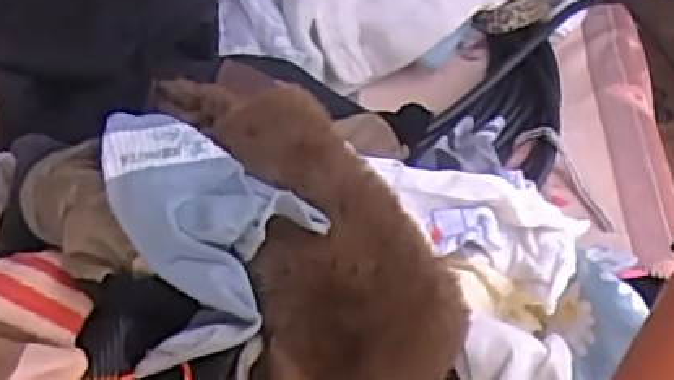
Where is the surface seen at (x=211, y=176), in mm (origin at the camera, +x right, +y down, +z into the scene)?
(-70, -9, 534)

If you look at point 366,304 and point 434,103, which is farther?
point 434,103

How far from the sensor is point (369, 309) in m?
0.535

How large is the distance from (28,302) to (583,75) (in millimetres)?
790

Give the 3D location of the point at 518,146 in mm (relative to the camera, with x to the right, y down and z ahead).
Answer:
(207, -48, 1014)

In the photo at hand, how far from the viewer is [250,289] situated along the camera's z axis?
52.6 cm

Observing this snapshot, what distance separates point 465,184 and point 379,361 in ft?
0.483

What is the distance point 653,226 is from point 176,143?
567 millimetres

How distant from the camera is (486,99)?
1032mm

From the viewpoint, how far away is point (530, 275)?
61.3 cm

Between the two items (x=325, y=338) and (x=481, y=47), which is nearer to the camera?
(x=325, y=338)

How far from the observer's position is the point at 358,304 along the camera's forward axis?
0.534 metres

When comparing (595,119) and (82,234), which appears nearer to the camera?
(82,234)

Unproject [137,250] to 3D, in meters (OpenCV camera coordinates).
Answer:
(-0.111, 0.033, 0.539)

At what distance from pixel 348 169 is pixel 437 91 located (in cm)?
57.4

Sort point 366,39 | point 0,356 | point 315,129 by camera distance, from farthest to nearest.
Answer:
1. point 366,39
2. point 315,129
3. point 0,356

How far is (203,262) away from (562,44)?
75.0 cm

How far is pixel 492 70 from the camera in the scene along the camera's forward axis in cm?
105.2

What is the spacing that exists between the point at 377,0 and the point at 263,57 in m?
0.184

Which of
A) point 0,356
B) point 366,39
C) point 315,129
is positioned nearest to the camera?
point 0,356

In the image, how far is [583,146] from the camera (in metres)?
1.017

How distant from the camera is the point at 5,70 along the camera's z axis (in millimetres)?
780

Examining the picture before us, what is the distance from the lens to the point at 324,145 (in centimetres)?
58.4
